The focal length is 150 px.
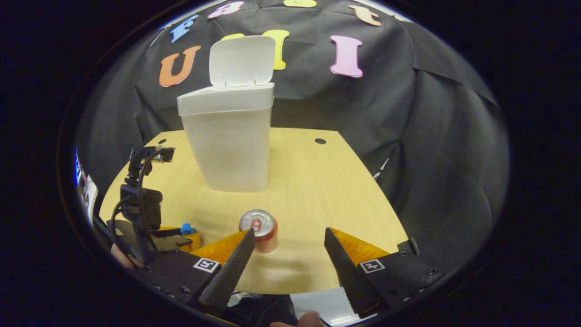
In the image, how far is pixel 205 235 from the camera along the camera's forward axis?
25.7cm

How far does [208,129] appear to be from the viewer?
0.243m

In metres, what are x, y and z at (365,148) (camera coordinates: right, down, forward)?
(0.425, -0.128, 0.756)

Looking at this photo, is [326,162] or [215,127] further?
[326,162]

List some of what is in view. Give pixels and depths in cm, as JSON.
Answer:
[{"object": "garbage bin", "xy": [227, 145], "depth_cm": 27.7}, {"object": "pop can", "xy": [258, 229], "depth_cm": 19.5}]

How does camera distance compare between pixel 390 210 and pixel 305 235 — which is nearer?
pixel 305 235

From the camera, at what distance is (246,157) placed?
1.013 feet

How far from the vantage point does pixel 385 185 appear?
0.867m

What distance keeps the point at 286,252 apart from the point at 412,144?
807 mm

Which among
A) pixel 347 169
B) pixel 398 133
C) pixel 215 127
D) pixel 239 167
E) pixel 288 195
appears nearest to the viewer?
pixel 215 127

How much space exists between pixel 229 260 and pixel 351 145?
821 mm

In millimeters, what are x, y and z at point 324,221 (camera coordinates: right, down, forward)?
(79, 147, 323)

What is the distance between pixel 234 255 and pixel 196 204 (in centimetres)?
32.0

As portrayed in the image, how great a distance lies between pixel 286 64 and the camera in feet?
1.595

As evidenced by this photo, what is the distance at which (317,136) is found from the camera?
669mm

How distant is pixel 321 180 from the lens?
0.438m

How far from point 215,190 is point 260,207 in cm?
14.7

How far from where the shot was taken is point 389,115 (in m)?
0.596
